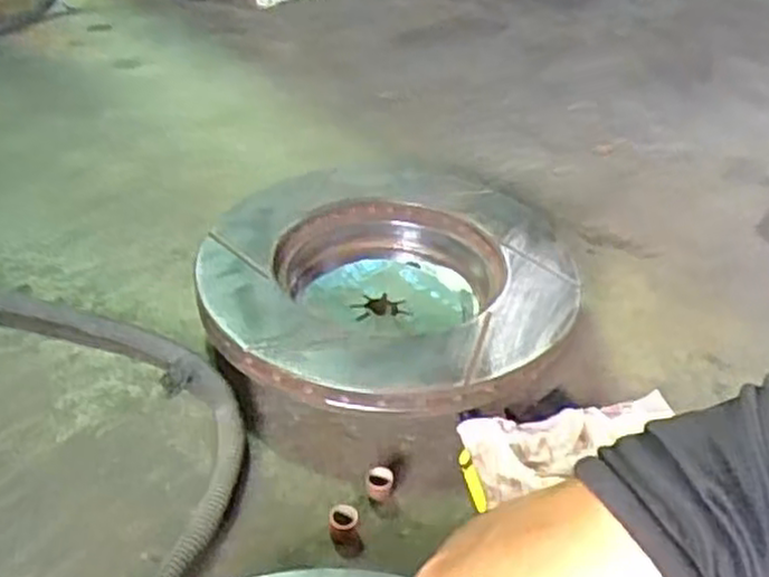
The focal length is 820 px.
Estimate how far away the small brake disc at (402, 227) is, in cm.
57.4
